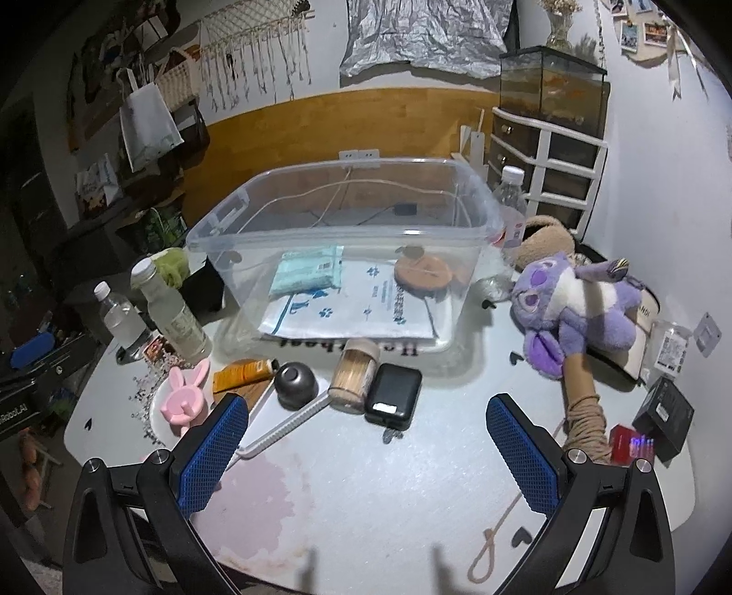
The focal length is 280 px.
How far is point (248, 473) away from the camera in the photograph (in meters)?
0.289

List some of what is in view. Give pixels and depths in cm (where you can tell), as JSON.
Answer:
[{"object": "clear rectangular plastic container", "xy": [339, 238]}, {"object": "toothpick jar", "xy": [355, 375], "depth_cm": 34.4}, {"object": "round cork coaster", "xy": [423, 275], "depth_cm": 29.7}, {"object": "white round tabletop", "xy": [366, 481], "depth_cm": 28.2}, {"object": "pale teal tissue packet", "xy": [309, 273]}, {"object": "purple plush toy", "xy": [577, 307], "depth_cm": 32.6}]

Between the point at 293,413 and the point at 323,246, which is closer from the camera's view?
the point at 323,246

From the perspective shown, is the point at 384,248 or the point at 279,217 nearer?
the point at 384,248

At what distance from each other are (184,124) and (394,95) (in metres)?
0.997

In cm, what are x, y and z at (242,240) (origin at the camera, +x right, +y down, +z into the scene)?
(-13.4, -7.8, 27.1)

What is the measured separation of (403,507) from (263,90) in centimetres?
138.1

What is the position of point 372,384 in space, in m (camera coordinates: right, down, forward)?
(0.004, 0.088, 0.348)

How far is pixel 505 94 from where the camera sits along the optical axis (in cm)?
56.1

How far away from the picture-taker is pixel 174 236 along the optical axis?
125.8cm

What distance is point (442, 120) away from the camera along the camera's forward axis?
34.84 inches

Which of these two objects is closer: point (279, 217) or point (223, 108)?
point (279, 217)

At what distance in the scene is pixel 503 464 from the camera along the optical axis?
0.273 metres

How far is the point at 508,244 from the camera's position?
1.248ft

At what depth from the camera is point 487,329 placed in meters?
0.420

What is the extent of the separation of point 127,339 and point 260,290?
0.342m

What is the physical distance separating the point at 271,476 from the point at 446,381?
0.260 metres

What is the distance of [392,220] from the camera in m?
0.494
